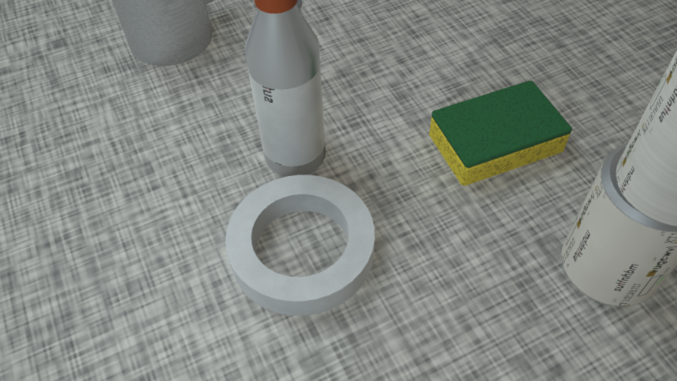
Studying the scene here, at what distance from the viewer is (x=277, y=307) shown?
47.0 cm

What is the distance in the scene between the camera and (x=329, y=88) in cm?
62.0

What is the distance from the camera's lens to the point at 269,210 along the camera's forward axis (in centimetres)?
51.4

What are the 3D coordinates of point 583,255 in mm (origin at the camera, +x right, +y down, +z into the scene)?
(176, 46, 455)

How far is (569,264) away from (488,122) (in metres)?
0.141

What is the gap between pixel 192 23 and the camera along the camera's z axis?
62.3 cm

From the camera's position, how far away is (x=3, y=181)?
56.1 cm

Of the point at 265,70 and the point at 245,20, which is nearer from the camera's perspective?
the point at 265,70

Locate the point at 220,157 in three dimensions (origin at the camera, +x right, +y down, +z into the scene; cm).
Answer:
(-10.6, -3.0, 57.1)

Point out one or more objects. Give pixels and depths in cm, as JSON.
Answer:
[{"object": "can", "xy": [616, 245], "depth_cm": 42.0}, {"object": "sponge", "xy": [498, 132], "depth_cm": 53.9}]

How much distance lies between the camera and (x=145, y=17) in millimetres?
597

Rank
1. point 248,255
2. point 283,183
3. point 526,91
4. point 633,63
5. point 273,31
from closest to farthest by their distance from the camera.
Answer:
point 273,31 < point 248,255 < point 283,183 < point 526,91 < point 633,63

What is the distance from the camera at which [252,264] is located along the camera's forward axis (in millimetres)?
477

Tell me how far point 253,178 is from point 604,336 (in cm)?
30.7

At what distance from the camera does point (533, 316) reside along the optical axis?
47.2 centimetres

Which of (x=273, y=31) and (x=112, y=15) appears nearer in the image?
(x=273, y=31)

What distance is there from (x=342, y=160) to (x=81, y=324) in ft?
0.822

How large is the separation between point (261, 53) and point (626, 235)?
0.276 metres
